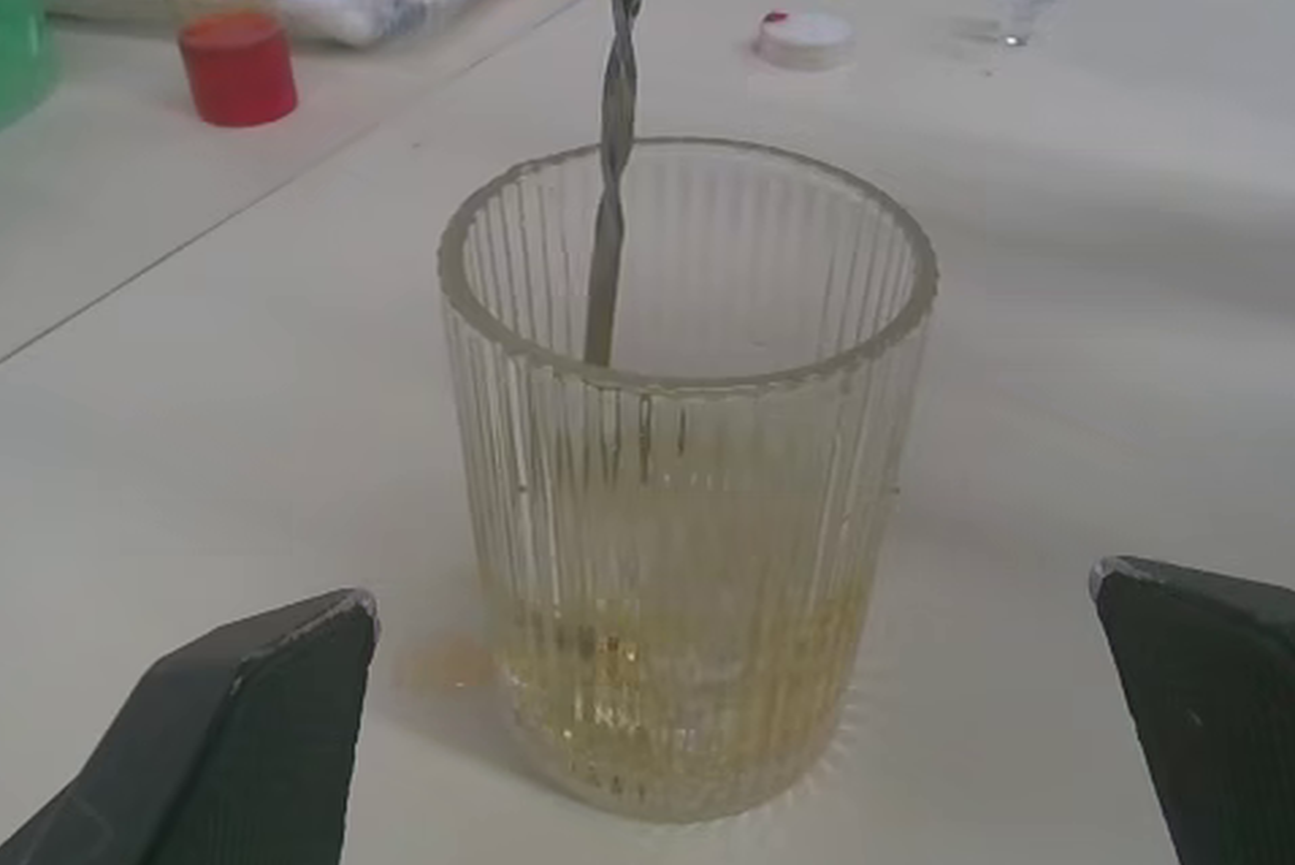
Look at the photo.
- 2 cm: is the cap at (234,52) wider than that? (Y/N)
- Y
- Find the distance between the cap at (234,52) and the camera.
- around 0.369 m
